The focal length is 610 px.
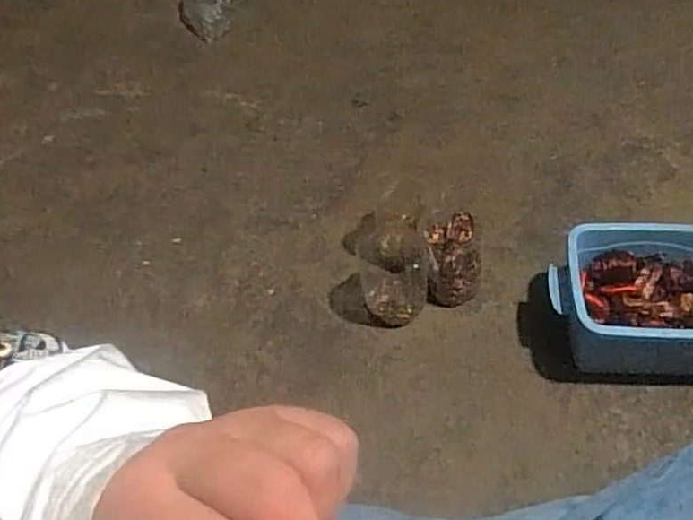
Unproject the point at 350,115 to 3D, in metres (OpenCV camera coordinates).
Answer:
(0.020, -0.325, 1.383)

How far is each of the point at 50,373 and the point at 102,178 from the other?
3.690ft

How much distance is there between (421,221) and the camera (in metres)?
1.004

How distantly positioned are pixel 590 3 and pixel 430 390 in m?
1.177

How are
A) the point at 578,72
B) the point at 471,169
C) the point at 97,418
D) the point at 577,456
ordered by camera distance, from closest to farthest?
1. the point at 97,418
2. the point at 577,456
3. the point at 471,169
4. the point at 578,72

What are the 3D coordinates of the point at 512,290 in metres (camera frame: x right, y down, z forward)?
(0.284, 0.051, 0.996)

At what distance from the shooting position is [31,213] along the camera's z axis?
136.6 centimetres

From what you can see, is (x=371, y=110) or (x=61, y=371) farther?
(x=371, y=110)

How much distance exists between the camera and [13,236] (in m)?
1.328

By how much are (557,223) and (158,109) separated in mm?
992

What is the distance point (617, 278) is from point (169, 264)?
2.627ft

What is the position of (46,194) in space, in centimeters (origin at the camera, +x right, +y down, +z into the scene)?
(-60.6, -13.7, 139.4)

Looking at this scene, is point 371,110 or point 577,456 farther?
point 371,110

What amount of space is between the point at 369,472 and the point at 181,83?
1.113 metres

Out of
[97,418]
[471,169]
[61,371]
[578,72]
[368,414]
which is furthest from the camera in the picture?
[578,72]

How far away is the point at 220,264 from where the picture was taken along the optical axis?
118.1 centimetres

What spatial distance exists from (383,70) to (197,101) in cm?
44.6

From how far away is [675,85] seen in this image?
1225 mm

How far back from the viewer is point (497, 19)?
1.532 metres

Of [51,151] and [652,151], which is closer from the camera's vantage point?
[652,151]

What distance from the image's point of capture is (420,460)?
853 mm

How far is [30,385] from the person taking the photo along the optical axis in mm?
363

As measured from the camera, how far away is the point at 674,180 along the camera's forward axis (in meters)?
1.056
